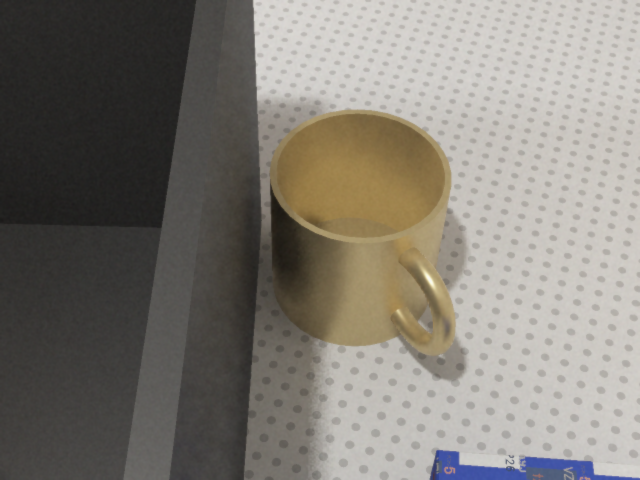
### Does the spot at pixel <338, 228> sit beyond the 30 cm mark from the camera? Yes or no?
yes

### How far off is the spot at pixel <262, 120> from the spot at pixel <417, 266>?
about 19.1 cm

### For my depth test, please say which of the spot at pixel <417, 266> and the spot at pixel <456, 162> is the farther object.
the spot at pixel <456, 162>

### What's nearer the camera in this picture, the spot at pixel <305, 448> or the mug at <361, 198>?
the spot at pixel <305, 448>

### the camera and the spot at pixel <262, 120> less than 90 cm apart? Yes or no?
yes

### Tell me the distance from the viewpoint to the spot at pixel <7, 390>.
about 46.0 cm

